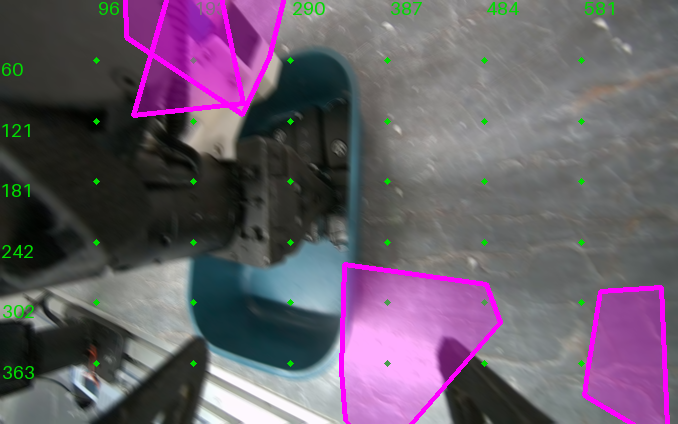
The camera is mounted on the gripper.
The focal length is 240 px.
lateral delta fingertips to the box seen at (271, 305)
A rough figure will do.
Something like 6 cm to the left.
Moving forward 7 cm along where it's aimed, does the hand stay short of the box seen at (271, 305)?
Yes.
